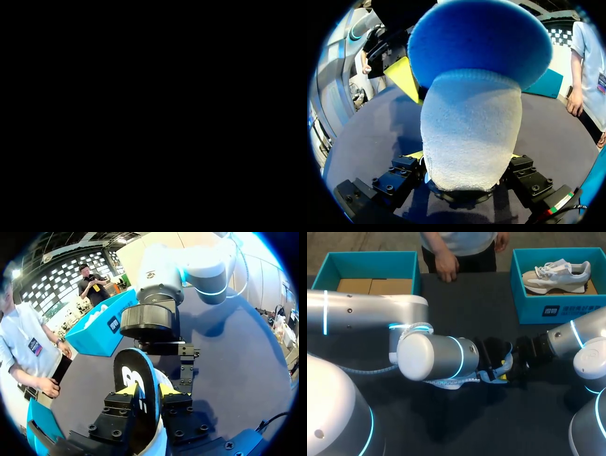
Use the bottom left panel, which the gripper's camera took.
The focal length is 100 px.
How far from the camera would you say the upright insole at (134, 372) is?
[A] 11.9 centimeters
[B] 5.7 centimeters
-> A
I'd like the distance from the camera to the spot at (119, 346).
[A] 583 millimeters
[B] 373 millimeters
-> B
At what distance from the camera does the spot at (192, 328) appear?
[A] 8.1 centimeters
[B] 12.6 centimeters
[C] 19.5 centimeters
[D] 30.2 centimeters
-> D
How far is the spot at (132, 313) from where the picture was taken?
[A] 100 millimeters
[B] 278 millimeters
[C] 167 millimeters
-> A
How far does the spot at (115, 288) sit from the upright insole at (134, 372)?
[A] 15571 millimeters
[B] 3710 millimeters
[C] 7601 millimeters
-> B
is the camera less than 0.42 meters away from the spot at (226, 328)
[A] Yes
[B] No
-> A
